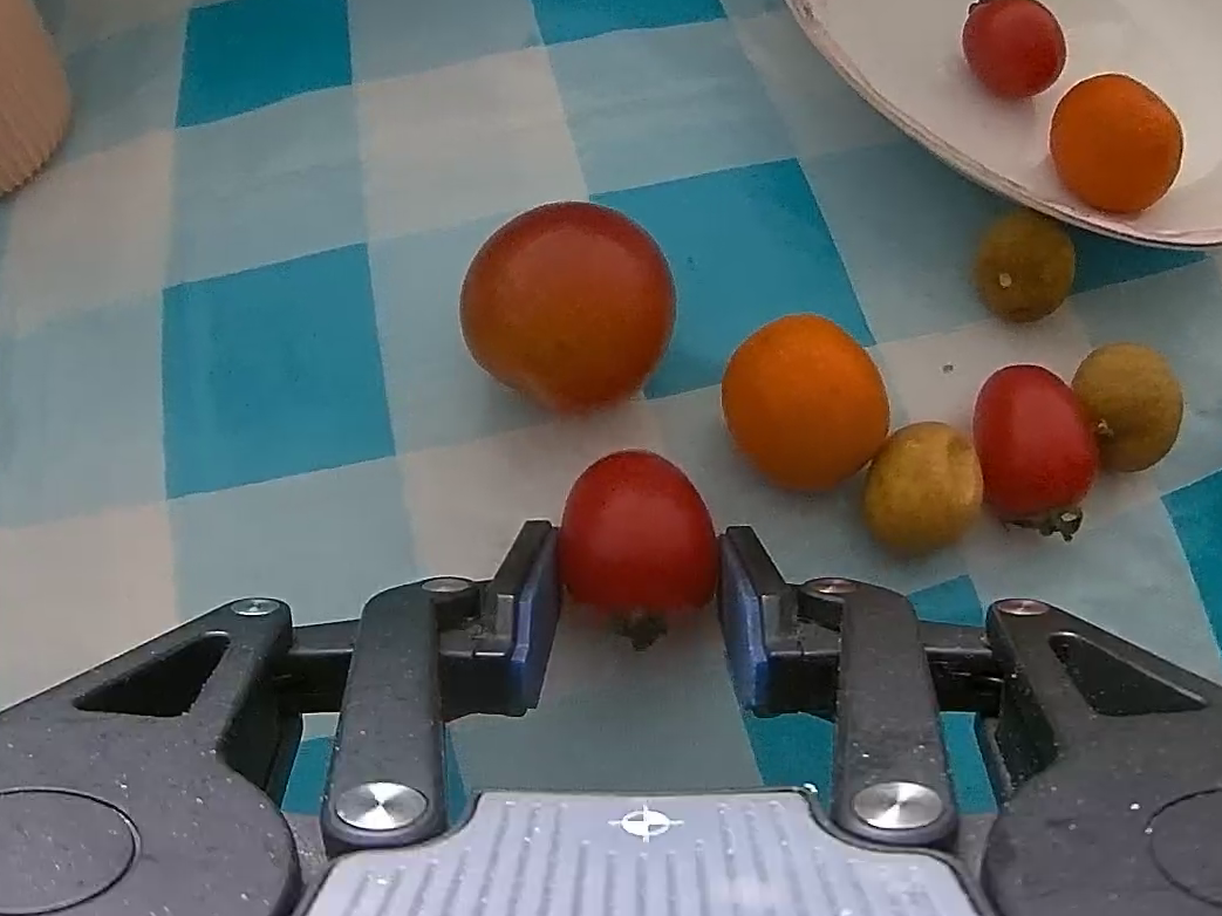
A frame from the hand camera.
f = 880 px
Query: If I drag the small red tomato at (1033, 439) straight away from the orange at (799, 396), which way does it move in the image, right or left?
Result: Right.
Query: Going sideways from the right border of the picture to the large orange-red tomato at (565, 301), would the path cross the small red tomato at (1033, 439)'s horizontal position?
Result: Yes.
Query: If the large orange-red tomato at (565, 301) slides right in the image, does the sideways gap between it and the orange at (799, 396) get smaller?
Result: Yes.
